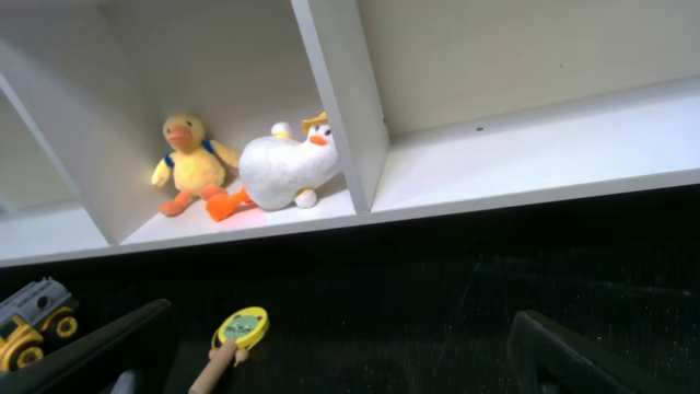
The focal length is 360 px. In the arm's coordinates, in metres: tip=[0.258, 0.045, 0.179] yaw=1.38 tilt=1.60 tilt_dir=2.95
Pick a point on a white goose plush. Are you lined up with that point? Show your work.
White goose plush: pixel (288, 165)
Going straight down, the gripper lands: below the picture
Gap right in the picture ≈ -0.077 m
Gap up in the picture ≈ 0.252 m
Picture right, in the arm's axes = (cos(yaw), sin(yaw)) = (cos(1.38), sin(1.38)) = (0.190, 0.982)
Picture up, in the arm's axes = (-sin(yaw), cos(yaw)) = (-0.982, 0.190)
Move = gap right · picture right + gap up · picture up = -0.077 · (0.190, 0.982) + 0.252 · (-0.982, 0.190) = (-0.262, -0.028) m
New position = tip + move = (0.258, 0.045) + (-0.262, -0.028) = (-0.004, 0.017) m
Distance to move = √((-0.262)² + (-0.028)²) = 0.263 m
Lined up (within 0.02 m)? 0.263 ≥ 0.02, so no
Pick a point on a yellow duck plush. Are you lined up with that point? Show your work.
Yellow duck plush: pixel (193, 164)
Going straight down, the gripper lands: below the picture
Gap right in the picture ≈ -0.226 m
Gap up in the picture ≈ 0.352 m
Picture right, in the arm's axes = (cos(yaw), sin(yaw)) = (cos(1.38), sin(1.38)) = (0.190, 0.982)
Picture up, in the arm's axes = (-sin(yaw), cos(yaw)) = (-0.982, 0.190)
Move = gap right · picture right + gap up · picture up = -0.226 · (0.190, 0.982) + 0.352 · (-0.982, 0.190) = (-0.389, -0.155) m
New position = tip + move = (0.258, 0.045) + (-0.389, -0.155) = (-0.131, -0.110) m
Distance to move = √((-0.389)² + (-0.155)²) = 0.419 m
Lined up (within 0.02 m)? 0.419 ≥ 0.02, so no
